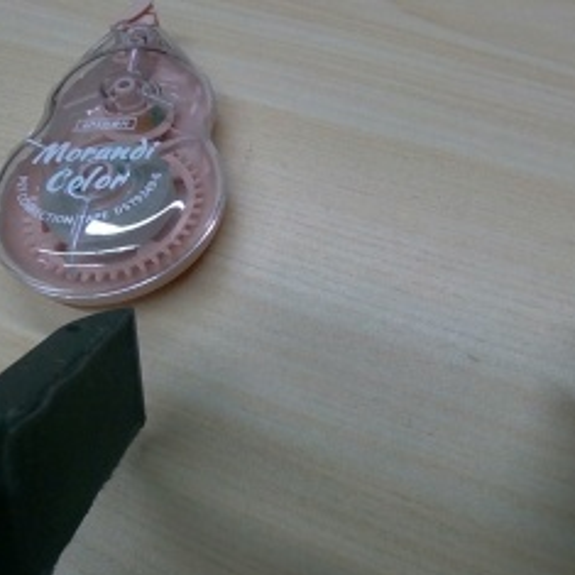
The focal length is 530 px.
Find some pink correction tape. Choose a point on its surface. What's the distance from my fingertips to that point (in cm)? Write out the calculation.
Where the fingertips would meet: pixel (369, 324), depth ≈ 11.2 cm
Pink correction tape: pixel (106, 196), depth ≈ 11.4 cm
Forward = object depth - fingertip depth = 11.4 - 11.2 = 0.2 cm
Right of the fingertips ≈ -5.6 cm
Down from the fingertips ≈ -2.7 cm
Distance = √(forward² + right² + down²) = √(0.2² + (-5.6)² + (-2.7)²) = 6.2 cm
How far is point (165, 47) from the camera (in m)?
0.142
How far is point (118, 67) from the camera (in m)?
0.134
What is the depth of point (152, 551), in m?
0.095
